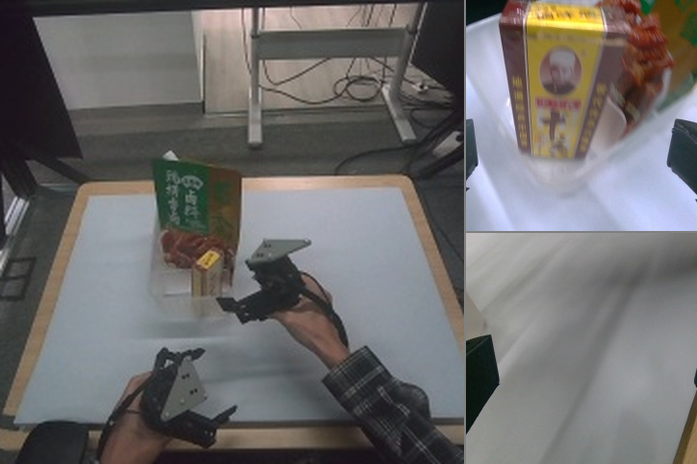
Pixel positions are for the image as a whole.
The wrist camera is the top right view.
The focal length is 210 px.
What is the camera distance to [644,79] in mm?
145

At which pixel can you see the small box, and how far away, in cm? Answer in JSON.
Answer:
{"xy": [559, 82], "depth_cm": 11.3}

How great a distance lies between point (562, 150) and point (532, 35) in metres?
0.102

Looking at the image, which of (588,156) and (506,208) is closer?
(506,208)

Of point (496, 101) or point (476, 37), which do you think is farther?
point (496, 101)

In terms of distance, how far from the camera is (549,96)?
0.121m

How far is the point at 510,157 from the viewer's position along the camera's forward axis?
0.191 meters

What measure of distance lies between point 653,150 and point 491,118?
167mm

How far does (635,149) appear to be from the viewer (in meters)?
0.198

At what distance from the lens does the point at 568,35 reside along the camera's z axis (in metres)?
0.092

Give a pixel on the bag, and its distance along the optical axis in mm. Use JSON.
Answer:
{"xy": [644, 58], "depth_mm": 141}

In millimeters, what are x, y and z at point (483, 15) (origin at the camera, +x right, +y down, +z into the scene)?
(-511, -524, 1035)

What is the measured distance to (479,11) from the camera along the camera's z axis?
100.9 centimetres

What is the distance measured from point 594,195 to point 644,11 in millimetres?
143

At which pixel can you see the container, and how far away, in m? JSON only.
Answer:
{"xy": [490, 72], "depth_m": 0.195}

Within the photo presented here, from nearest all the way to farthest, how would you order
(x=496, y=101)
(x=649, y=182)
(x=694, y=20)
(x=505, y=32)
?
(x=505, y=32) < (x=694, y=20) < (x=649, y=182) < (x=496, y=101)

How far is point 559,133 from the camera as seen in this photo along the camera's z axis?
150 mm

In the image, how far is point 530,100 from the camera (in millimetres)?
123

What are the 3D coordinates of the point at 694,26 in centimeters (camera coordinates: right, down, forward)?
(7.8, -6.2, 15.7)

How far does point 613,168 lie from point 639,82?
0.079 metres
